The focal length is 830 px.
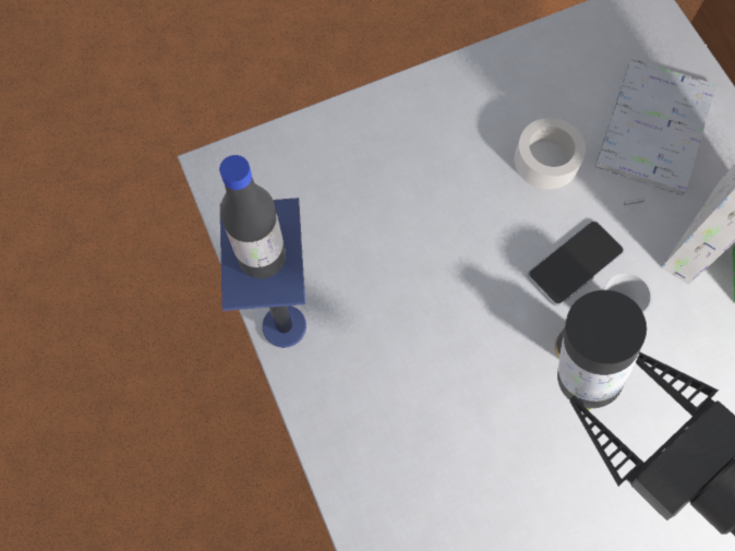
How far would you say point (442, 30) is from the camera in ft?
7.413

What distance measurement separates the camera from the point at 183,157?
56.47 inches

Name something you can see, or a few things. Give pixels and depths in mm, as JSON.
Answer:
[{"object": "bottle", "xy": [600, 347], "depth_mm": 802}, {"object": "phone", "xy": [575, 263], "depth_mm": 1358}]

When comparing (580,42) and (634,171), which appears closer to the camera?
(634,171)

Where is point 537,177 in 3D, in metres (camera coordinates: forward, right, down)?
(1.387, 0.282, -0.163)

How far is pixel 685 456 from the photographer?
87.2cm

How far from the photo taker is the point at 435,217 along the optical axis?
4.577 ft

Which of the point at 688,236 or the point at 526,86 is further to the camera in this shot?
the point at 526,86

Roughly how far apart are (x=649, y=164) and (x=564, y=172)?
159 mm

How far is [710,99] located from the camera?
145.7cm

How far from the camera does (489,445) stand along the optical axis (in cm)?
126.1

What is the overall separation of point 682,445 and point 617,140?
69.5 centimetres

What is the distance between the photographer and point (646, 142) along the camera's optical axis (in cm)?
142.8

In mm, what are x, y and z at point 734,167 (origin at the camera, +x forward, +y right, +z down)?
(1322, 579, -170)

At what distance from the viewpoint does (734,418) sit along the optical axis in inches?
34.58

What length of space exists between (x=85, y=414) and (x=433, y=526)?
1.003 m

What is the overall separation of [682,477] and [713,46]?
123.9 centimetres

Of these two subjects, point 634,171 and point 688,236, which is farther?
point 634,171
